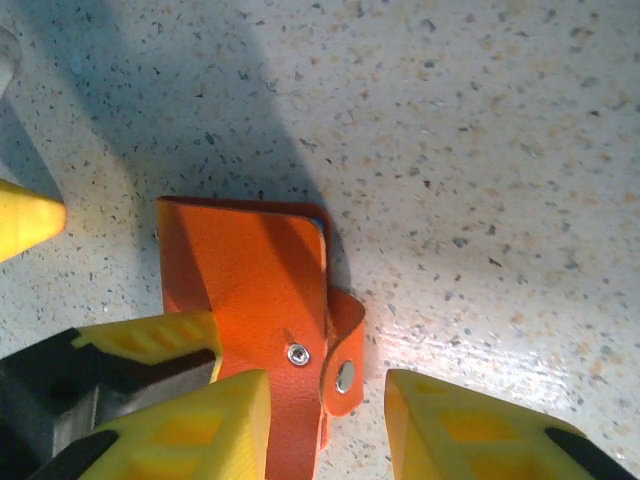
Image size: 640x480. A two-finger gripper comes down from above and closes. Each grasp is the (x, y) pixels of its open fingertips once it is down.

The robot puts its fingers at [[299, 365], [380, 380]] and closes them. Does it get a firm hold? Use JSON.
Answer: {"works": true}

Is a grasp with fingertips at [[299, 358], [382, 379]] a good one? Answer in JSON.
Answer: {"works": true}

